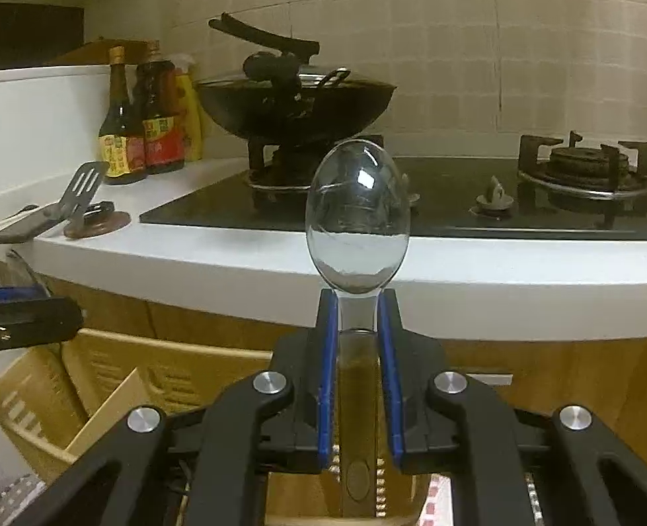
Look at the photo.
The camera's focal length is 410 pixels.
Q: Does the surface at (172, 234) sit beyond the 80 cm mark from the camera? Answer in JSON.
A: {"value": false}
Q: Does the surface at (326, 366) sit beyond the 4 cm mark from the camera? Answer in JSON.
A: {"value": true}
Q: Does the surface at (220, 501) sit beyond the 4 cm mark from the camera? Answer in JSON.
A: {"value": true}
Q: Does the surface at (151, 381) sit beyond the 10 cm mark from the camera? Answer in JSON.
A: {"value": true}
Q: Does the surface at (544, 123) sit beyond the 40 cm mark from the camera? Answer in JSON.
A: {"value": true}
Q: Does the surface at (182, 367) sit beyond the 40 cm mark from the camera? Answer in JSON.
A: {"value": false}
